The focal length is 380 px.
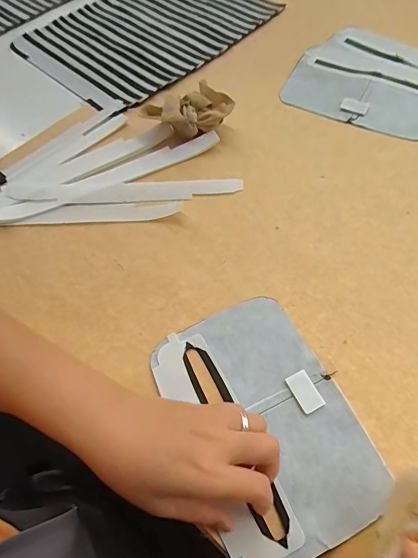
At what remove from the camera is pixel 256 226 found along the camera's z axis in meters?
0.400

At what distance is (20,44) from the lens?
590mm

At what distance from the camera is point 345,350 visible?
1.058 feet

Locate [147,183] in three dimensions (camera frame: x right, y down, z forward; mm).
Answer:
(-69, -106, 434)

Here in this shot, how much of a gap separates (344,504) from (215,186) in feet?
1.069

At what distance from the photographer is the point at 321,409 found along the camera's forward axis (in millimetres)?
295

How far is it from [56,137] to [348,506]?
1.613 feet

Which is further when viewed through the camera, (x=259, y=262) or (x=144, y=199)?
(x=144, y=199)

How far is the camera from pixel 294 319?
0.340 meters

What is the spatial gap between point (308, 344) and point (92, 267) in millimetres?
220

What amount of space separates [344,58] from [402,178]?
21.6 cm

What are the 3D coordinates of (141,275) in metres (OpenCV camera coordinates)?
(-0.066, -0.002, 0.376)

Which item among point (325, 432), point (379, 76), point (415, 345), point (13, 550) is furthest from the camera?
point (379, 76)

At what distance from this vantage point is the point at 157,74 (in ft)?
1.898

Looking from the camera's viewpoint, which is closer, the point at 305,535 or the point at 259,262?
the point at 305,535

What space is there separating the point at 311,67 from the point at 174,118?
0.218 metres

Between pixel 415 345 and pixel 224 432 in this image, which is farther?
pixel 415 345

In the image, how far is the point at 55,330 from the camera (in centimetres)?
34.8

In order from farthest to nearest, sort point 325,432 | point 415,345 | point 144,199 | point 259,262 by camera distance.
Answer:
point 144,199
point 259,262
point 415,345
point 325,432

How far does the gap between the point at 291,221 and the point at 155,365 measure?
20.5 cm

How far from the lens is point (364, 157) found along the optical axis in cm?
43.8

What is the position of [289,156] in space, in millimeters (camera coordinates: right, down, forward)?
(93, -140, 441)

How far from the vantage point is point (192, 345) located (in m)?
0.330
